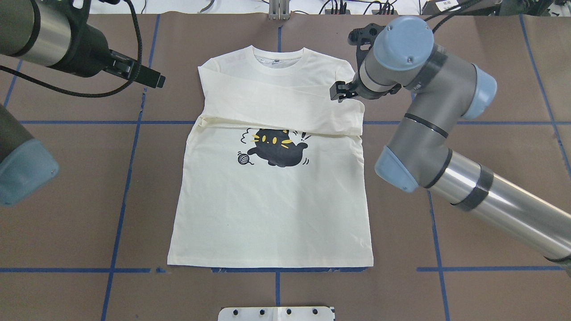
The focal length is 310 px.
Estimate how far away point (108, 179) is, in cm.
82.9
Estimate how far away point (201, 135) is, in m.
0.882
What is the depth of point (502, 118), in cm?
90.7
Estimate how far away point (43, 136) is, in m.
0.873
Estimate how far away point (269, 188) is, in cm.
82.8
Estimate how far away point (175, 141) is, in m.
0.874
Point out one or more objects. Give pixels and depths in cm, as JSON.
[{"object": "aluminium frame post", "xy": [279, 10], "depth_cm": 99.1}]
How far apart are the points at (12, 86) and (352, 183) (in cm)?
104.2
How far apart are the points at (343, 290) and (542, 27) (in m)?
1.069
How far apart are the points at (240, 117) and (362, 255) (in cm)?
49.2
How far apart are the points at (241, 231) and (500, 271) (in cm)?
64.3
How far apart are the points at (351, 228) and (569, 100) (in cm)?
77.7
